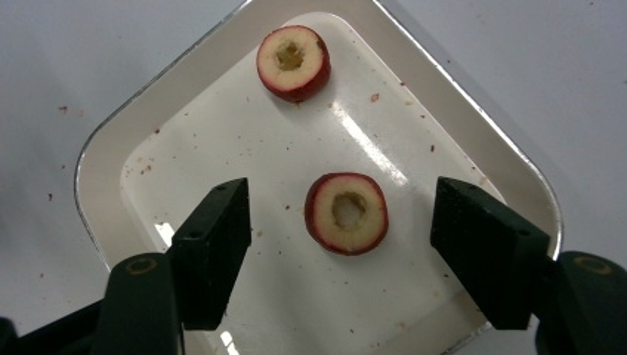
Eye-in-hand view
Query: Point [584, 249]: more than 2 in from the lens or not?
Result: Yes.
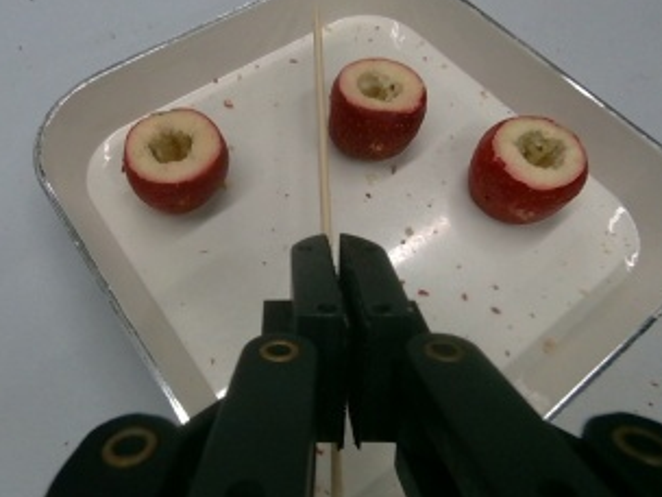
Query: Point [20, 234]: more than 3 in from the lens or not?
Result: Yes.
